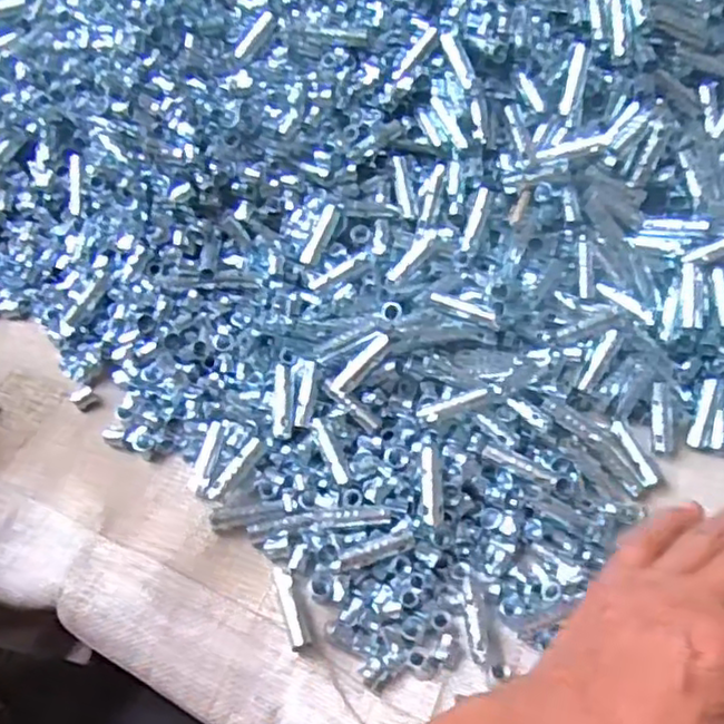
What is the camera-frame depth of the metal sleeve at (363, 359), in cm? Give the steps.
Edges: (387, 336), (335, 391)
True span across the view ≈ 4.2 cm
Span in the image = √((387 − 335)² + (391 − 336)²) = 76 px
Focal length ≈ 740 px
Depth = focal length × true span / span in the image = 740 × 4.2 / 76 = 40.9 cm
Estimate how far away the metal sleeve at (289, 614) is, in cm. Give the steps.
Edges: (279, 567), (302, 649)
True span across the view ≈ 4.2 cm
Span in the image = √((302 − 279)² + (649 − 567)²) = 85 px
Depth = focal length × true span / span in the image = 740 × 4.2 / 85 = 36.6 cm
